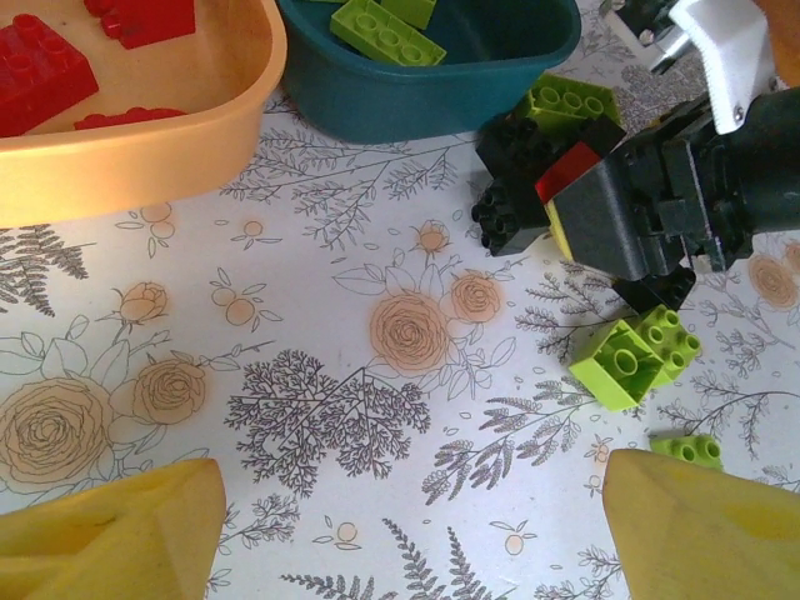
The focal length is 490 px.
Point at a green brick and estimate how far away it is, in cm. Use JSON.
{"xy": [701, 450], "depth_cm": 23.8}
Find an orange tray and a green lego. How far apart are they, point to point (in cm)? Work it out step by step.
Orange tray: at (218, 74), depth ≈ 25.1 cm
Green lego: at (618, 368), depth ≈ 23.2 cm
Gap in the image plane ≈ 24.9 cm
Depth gap = 25.1 - 23.2 = 1.9 cm
Total distance = sqrt(gap in the image plane^2 + depth gap^2) = sqrt(24.9^2 + 1.9^2) = 25.0 cm
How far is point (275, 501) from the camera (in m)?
0.189
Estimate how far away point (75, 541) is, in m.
0.073
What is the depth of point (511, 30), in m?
0.297
